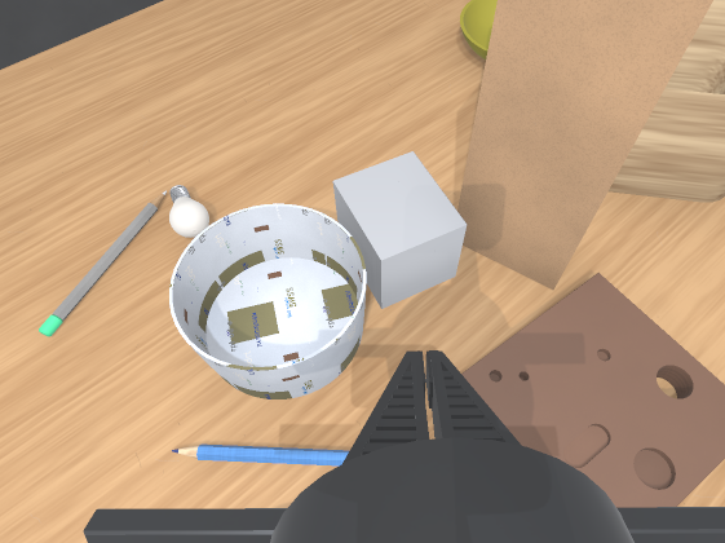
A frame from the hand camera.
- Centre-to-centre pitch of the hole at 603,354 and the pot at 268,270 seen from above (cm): 18.7 cm
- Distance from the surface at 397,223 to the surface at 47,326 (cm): 21.8 cm
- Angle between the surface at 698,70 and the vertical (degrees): 0°
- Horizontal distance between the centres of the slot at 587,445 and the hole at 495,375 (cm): 5.7 cm
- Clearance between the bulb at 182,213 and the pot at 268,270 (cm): 3.8 cm
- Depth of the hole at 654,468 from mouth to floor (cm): 0.5 cm
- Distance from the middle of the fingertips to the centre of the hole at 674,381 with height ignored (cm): 15.3 cm
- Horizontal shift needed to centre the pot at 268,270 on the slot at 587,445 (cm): 18.4 cm
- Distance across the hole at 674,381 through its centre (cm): 2.0 cm
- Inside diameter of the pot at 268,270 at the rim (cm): 10.0 cm
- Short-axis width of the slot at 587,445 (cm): 1.3 cm
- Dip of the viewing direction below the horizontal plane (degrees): 57°
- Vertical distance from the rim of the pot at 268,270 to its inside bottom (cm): 4.8 cm
